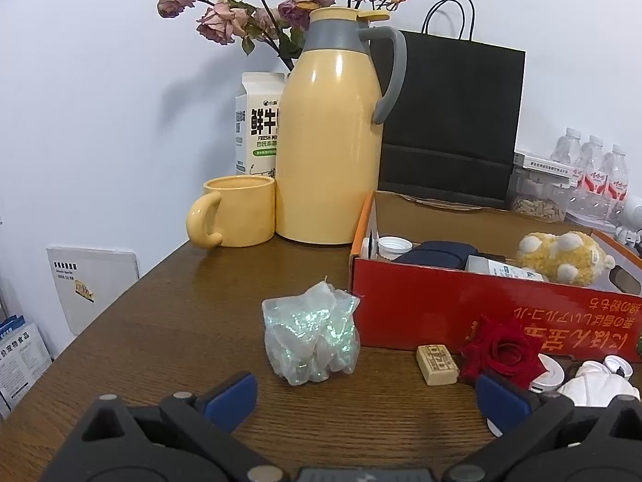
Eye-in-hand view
Judging sizes from this photo as if everything were the same distance away, would you underestimate or overestimate the size of the mug relative to the glittery wad? -> Underestimate
If this photo were rotated 180 degrees, which would then sit nearer the top edge, the mug or the glittery wad? -> The glittery wad
To set a sponge in the opposite half of the image from the part of the black bag at pixel 452,123, should the robot put it in the right or left half? -> Left
